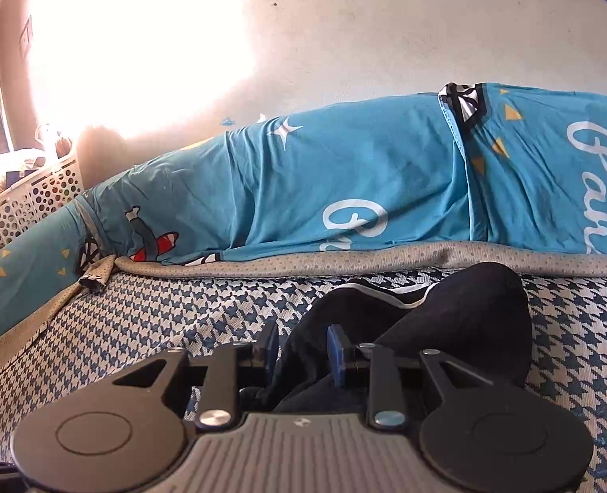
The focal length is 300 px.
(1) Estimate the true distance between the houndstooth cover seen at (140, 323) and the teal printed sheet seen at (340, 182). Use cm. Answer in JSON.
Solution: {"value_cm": 30}
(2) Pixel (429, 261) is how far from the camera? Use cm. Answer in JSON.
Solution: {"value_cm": 27}
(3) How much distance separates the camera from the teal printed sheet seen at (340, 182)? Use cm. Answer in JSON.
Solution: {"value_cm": 32}
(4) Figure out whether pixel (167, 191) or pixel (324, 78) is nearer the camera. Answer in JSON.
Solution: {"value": "pixel (324, 78)"}
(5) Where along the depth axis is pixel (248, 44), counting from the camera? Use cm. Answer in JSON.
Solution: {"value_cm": 36}
